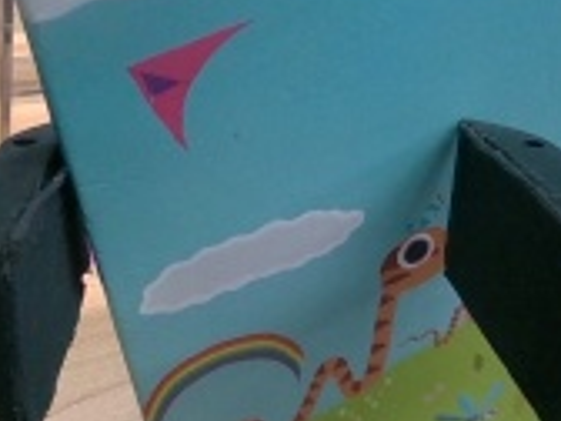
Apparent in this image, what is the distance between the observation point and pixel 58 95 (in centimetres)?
7.5

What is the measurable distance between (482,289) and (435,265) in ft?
0.062

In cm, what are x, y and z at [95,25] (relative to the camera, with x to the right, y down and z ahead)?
(-1.9, -1.9, 7.3)

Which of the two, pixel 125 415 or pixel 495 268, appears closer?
pixel 495 268

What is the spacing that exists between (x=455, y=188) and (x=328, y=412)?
0.042m

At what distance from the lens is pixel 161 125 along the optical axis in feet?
0.270

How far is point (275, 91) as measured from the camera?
0.087 meters

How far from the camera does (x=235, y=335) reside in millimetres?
102

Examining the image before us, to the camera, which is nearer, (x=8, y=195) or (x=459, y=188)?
(x=8, y=195)

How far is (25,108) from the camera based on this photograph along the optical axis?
1.202 feet

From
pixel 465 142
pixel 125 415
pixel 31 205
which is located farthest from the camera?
pixel 125 415

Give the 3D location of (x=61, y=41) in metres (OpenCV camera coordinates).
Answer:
(-0.023, -0.017, 0.072)

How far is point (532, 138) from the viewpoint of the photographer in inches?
3.79

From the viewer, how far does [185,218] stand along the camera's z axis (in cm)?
9.0

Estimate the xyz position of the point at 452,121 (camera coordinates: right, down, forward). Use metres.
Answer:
(0.023, -0.012, 0.100)

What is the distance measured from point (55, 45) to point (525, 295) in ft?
0.191

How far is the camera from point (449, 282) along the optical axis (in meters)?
0.107

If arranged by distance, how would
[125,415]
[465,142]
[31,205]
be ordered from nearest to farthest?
[31,205] < [465,142] < [125,415]

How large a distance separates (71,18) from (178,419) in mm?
59

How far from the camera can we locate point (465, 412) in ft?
0.466

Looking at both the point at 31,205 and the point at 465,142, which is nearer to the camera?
the point at 31,205

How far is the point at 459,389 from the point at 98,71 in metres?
0.091

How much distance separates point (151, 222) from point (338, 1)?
0.113 feet
